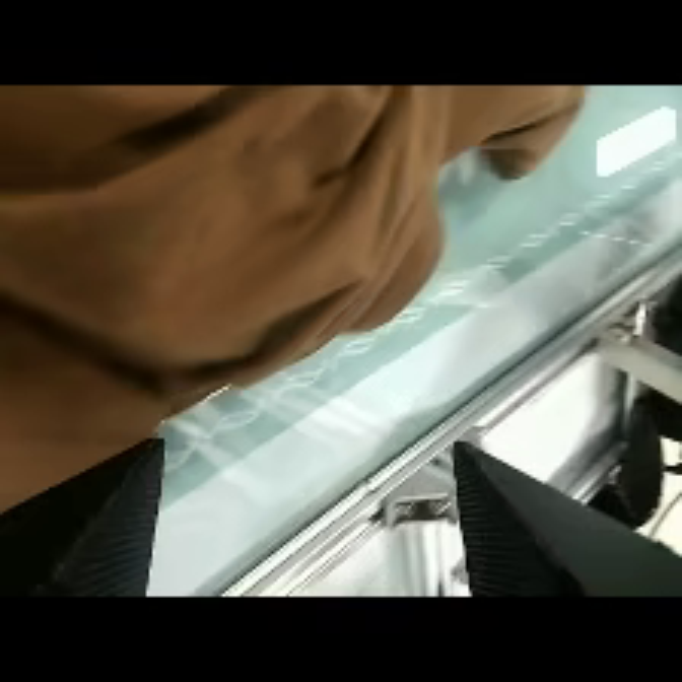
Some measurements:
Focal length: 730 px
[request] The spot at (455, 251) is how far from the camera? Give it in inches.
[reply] About 14.7 inches
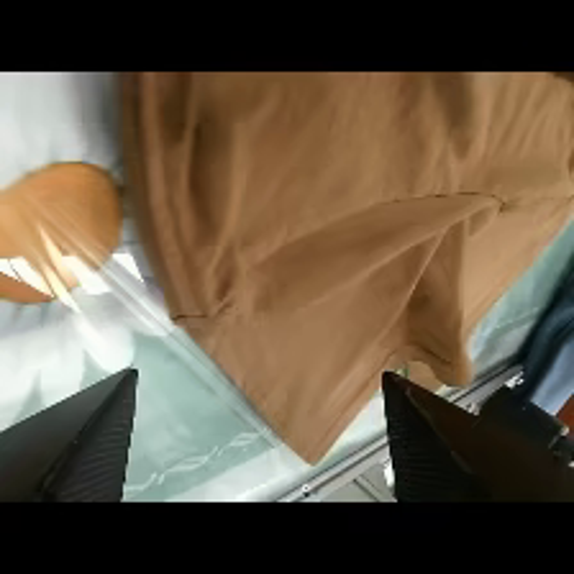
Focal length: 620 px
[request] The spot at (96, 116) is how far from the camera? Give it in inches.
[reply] About 5.7 inches
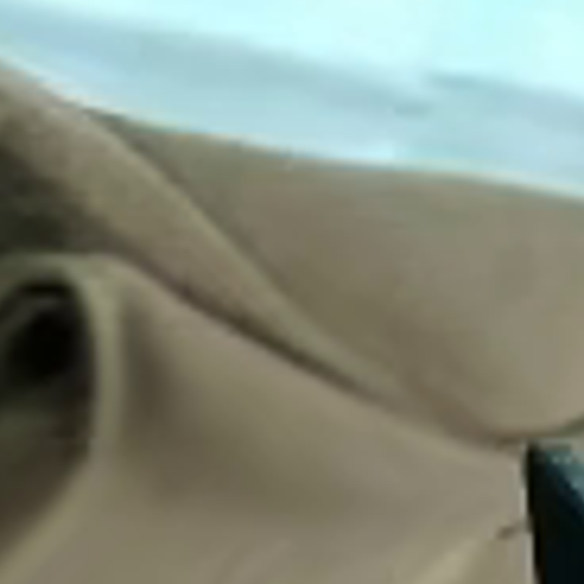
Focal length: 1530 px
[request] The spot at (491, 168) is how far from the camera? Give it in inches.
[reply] About 12.9 inches
